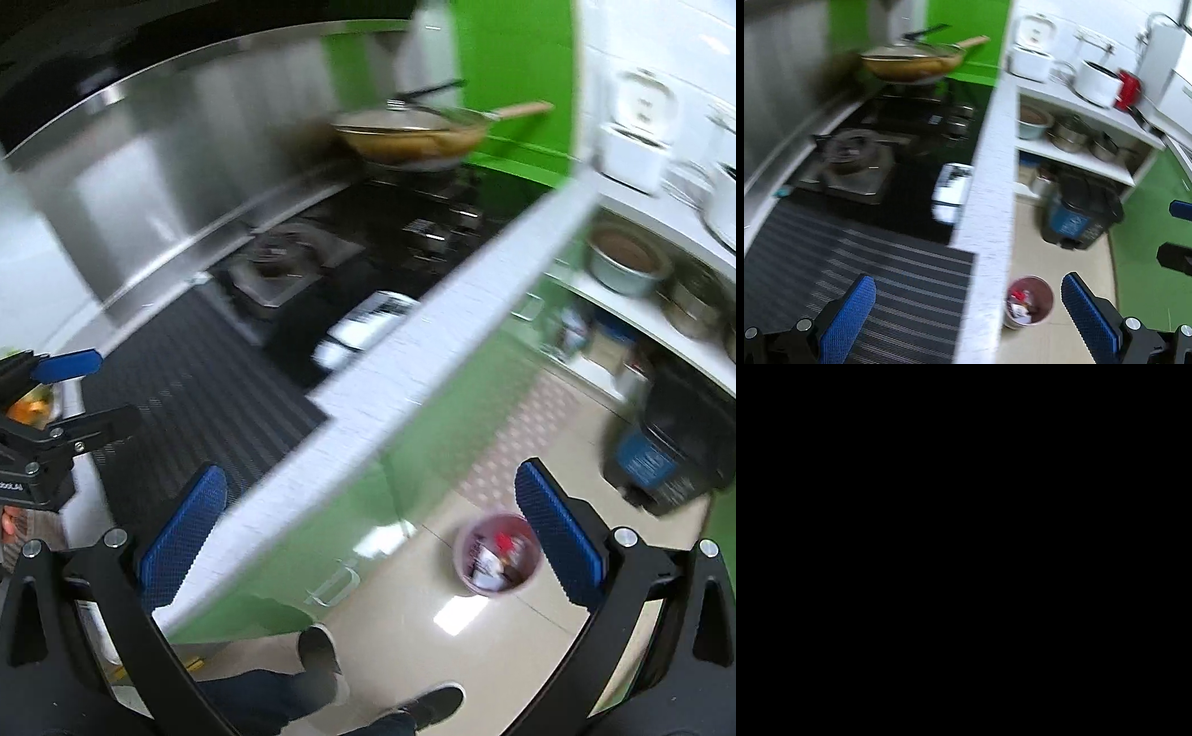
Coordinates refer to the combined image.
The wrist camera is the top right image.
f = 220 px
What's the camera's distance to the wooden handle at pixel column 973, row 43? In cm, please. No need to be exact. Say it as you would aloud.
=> Seventy-six centimetres.
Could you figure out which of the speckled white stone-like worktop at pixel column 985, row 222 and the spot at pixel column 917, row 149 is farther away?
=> The spot at pixel column 917, row 149.
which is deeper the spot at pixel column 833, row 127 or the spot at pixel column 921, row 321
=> The spot at pixel column 833, row 127.
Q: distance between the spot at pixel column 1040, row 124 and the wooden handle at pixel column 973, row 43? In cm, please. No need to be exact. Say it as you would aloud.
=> Sixty-two centimetres.
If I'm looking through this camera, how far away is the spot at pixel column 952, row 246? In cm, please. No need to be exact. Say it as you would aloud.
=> Thirty-three centimetres.
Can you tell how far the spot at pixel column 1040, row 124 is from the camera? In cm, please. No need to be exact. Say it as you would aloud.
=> One hundred twenty centimetres.
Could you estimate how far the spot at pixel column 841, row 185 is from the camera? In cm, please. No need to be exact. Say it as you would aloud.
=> Thirty-eight centimetres.
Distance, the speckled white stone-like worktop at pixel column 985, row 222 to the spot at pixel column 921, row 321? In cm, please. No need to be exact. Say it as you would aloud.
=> Nineteen centimetres.
